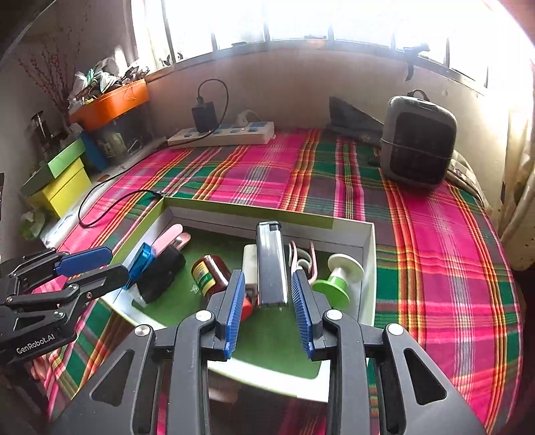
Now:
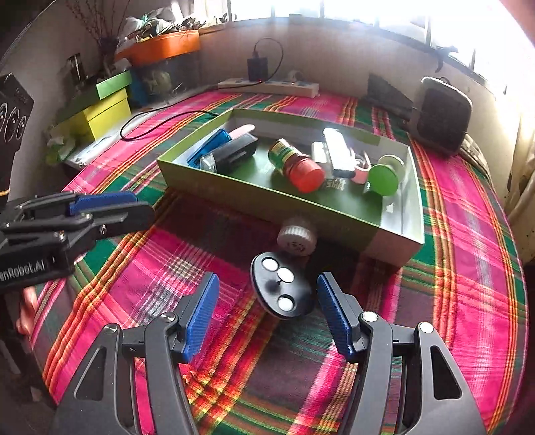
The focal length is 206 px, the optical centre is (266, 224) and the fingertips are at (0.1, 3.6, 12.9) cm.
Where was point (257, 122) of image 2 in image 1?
[191, 213]
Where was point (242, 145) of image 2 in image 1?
[165, 264]
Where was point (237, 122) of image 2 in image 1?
[172, 211]
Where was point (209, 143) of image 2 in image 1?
[134, 265]
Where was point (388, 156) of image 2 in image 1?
[338, 256]
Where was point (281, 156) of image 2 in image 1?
[201, 286]
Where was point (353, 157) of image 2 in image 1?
[295, 261]
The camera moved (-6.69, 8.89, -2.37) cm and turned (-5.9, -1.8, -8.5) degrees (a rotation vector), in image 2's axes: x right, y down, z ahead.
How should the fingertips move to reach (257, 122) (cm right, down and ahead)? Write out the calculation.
Match in image 1: (191, 213)
Lens distortion: too large to triangulate
Depth ≈ 26.0 cm
Right of the camera ≈ -1.1 cm
Down from the camera ≈ -14.0 cm
Offset = (right, down, depth) - fingertips = (-1.1, -14.0, 26.0) - (0.1, 3.6, 12.9) = (-1.2, -17.6, 13.1) cm
Between the fingers? no
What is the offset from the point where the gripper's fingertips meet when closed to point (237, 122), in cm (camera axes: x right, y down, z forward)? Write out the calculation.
Match in image 1: (172, 211)
Lens distortion: too large to triangulate
Depth ≈ 27.4 cm
Right of the camera ≈ -4.2 cm
Down from the camera ≈ -14.9 cm
Offset = (right, down, depth) - fingertips = (-4.2, -14.9, 27.4) - (0.1, 3.6, 12.9) = (-4.3, -18.5, 14.5) cm
Between the fingers? no
